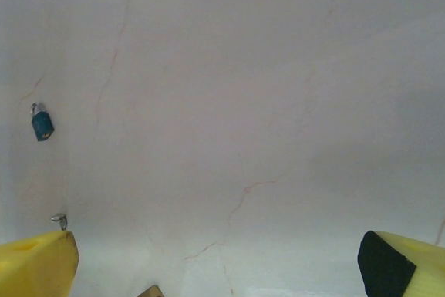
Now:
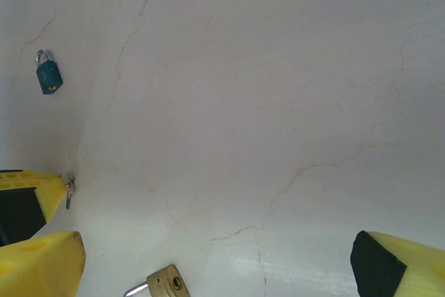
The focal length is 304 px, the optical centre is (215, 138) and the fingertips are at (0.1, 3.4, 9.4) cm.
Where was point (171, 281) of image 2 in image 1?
out of view
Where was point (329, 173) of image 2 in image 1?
[270, 189]
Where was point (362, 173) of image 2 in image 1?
[295, 187]
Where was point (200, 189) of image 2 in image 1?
[171, 213]
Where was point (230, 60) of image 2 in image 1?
[184, 100]
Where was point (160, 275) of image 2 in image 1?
[144, 296]
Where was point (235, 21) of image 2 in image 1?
[185, 68]
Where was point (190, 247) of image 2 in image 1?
[168, 267]
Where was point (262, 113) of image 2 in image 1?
[212, 141]
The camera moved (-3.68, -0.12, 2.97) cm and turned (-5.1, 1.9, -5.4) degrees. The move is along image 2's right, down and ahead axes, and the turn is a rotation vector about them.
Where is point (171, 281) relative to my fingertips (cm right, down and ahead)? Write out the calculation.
In image 1: out of view, so can't triangulate
Depth by eye ~ 22.6 cm
Right of the camera = (x - centre x) * depth / focal length = (171 - 215) * 22.6 / 304 = -3.3 cm
Down from the camera = (y - centre y) * depth / focal length = (281 - 138) * 22.6 / 304 = 10.6 cm
Offset = (right, down, depth) - fingertips = (-3.3, 10.6, 22.6) - (0.1, 3.4, 9.4) = (-3.4, 7.2, 13.2) cm
Between the fingers? no
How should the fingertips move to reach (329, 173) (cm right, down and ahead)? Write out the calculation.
In image 1: (270, 189)
Lens distortion: small
Without the rotation = (270, 189) rotated by (5.1, -1.9, 5.4) degrees = (255, 166)
Parallax in x = 255 - 329 = -74 px
Pixels from centre = 255 - 215 = 40 px
Depth = (focal length * move right - pixels from centre * move ahead) / parallax = (304 * (-3.68) - 40 * 2.97) / (-74) = (-1118.72 - 118.8) / (-74) = -1237.52 / (-74) = 16.7 cm
Right of the camera = (x - centre x) * depth / focal length = (329 - 215) * 16.7 / 304 = 6.3 cm
Down from the camera = (y - centre y) * depth / focal length = (173 - 138) * 16.7 / 304 = 1.9 cm
Offset = (right, down, depth) - fingertips = (6.3, 1.9, 16.7) - (0.1, 3.4, 9.4) = (6.2, -1.5, 7.3) cm
Between the fingers? no
